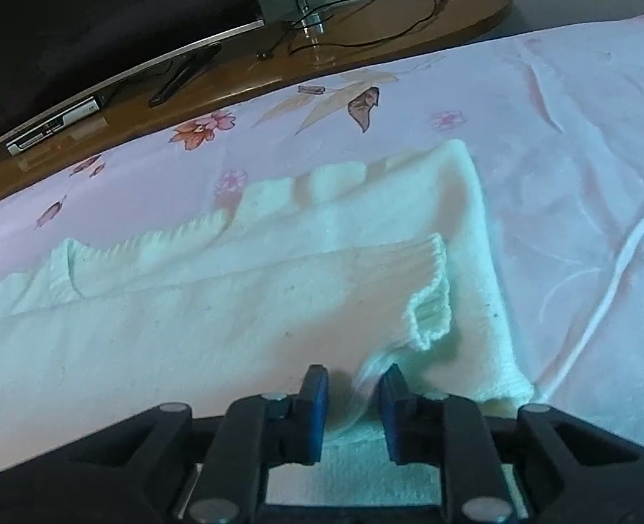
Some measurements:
1. How far are the sweater at (215, 301) and the ribbed cuff at (430, 310) from each other? Report lengths in centimetres. Reply in plain English.
roughly 11.0cm
2. Taking depth into account, what's the distance between the spot at pixel (473, 131) and the spot at pixel (490, 52)? Report lengths in centimetres. Reply in plain English.
Approximately 14.7cm.
3. How much distance separates the camera from the sweater at (215, 301)? Report lengths in centimetres. Reply in plain English.
Looks like 22.1cm.
4. I'd like to know the distance between the spot at pixel (638, 395) and the spot at pixel (460, 144). Report lengths in centimetres. Reply in plain English.
Just about 16.5cm.
5. What's the distance to the spot at pixel (188, 309) from the camera position? Report lengths in centimetres. Reply in plain English.
Roughly 22.3cm.
6. Tell me which of the spot at pixel (460, 144) and the ribbed cuff at (430, 310) is more distant from the lens. Reply in plain English.
The spot at pixel (460, 144) lies farther out.
7. Assess if the spot at pixel (638, 395) is at a larger distance from the camera than the spot at pixel (473, 131).
no
8. What's the spatial distance between the spot at pixel (37, 292) and the spot at pixel (188, 309)? Report lengths in centimetres. Reply in plain English.
Around 15.2cm, point to point.
